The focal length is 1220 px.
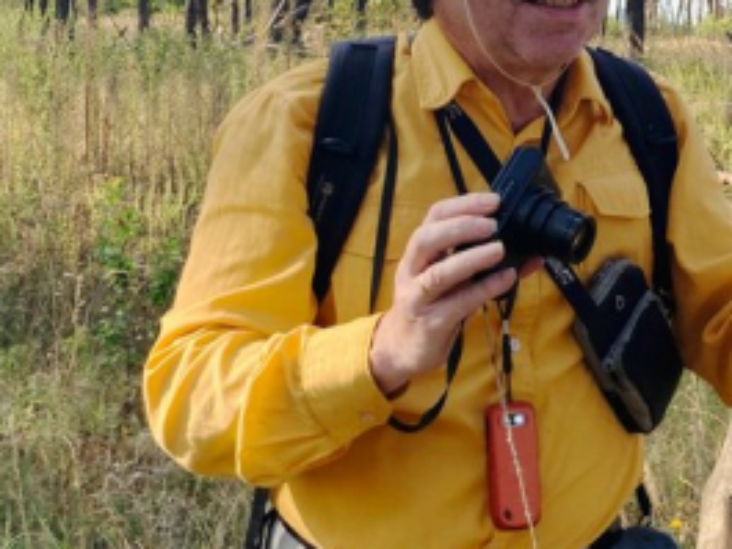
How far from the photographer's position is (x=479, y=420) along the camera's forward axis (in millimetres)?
1394

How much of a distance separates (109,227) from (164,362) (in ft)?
11.9

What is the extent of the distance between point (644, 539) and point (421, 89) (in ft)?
2.09

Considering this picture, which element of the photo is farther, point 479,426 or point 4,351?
point 4,351

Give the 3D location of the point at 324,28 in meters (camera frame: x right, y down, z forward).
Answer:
(-0.29, -1.77, 8.88)

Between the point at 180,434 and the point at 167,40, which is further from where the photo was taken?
the point at 167,40

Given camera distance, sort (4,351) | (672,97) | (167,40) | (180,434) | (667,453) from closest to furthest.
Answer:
(180,434)
(672,97)
(667,453)
(4,351)
(167,40)

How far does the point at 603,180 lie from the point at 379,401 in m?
0.44

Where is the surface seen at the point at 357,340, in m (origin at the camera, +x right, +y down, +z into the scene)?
(-0.01, 0.06, 1.21)

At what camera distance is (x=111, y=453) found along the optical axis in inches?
151

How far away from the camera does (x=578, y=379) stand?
4.78 ft

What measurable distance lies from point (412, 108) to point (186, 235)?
3783 millimetres

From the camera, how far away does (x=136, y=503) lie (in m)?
3.23

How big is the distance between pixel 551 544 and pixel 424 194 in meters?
0.44

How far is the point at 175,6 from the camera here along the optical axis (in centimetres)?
2468

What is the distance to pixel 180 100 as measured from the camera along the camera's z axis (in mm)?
6216

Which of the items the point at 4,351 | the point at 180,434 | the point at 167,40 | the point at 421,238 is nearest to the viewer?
the point at 421,238

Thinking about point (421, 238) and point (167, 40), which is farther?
point (167, 40)

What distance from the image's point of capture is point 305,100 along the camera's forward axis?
4.72 feet

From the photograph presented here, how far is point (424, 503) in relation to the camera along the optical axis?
1394mm

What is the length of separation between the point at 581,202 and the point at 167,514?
1.91 meters

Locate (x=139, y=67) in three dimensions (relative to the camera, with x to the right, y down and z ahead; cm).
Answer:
(-121, -113, 685)

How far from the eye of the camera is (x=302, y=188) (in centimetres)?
141
